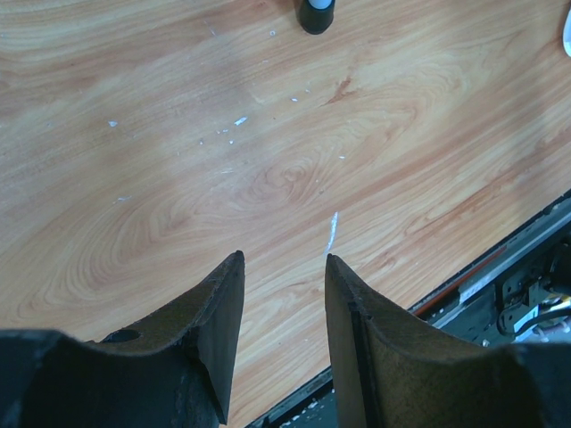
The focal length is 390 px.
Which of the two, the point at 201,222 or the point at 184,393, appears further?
the point at 201,222

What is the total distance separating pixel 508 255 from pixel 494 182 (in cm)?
9.2

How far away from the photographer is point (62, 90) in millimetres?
185

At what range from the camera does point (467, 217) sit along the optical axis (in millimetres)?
354

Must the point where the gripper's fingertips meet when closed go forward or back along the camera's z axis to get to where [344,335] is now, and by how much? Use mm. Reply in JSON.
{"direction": "back", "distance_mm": 51}

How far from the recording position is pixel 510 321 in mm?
427

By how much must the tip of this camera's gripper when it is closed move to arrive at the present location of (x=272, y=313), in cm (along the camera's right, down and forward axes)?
(-0.9, 5.3, 12.8)

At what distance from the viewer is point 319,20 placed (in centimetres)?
21.7

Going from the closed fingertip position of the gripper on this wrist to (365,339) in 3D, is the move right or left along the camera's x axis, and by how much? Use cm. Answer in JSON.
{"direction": "right", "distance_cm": 1.7}

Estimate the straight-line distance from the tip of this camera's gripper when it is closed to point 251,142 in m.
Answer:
0.110

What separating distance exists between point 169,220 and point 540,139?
14.21 inches

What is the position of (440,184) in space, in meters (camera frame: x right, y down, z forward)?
(0.131, -0.025, 0.325)

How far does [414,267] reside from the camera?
336 millimetres

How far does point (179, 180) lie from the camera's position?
0.729 feet

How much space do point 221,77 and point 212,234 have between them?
0.305 ft

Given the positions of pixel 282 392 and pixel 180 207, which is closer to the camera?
pixel 180 207

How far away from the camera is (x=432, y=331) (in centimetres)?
8.0

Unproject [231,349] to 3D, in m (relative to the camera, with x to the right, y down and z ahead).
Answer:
(-0.016, 0.039, 0.111)

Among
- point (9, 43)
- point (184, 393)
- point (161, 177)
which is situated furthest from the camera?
point (161, 177)

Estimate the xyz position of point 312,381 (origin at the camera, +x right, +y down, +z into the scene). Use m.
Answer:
(0.022, 0.138, 0.315)

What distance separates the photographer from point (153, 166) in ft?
0.699

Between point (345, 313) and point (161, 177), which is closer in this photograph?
point (345, 313)

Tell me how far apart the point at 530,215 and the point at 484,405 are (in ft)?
1.431

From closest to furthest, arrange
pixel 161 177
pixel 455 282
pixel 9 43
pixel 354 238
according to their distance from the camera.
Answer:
pixel 9 43
pixel 161 177
pixel 354 238
pixel 455 282

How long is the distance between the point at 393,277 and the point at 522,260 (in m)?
0.185

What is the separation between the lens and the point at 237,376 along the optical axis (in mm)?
277

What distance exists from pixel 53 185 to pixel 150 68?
77 millimetres
